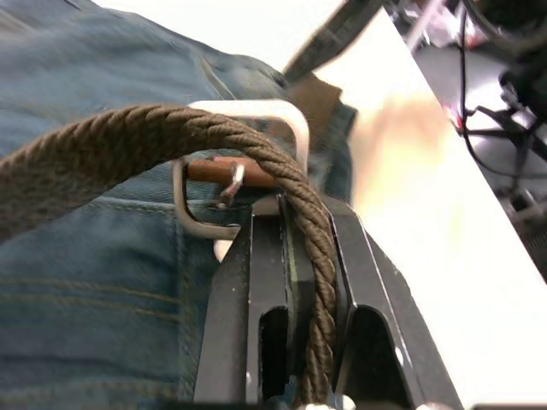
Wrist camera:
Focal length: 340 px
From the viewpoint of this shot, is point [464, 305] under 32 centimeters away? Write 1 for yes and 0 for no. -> 1
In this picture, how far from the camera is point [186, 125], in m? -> Roughly 0.072 meters
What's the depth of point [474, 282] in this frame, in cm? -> Roughly 22.3 centimeters
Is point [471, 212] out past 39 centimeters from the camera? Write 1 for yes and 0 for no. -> 0
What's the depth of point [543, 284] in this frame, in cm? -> Roughly 23.3 centimeters
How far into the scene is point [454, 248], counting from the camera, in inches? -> Roughly 9.4 inches
